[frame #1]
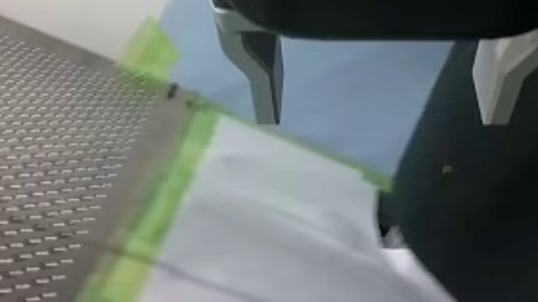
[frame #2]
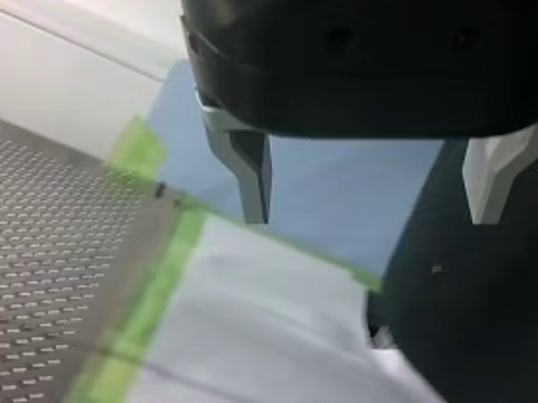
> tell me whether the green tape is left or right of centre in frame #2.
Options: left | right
left
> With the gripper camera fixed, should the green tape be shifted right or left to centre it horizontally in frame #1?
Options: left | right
right
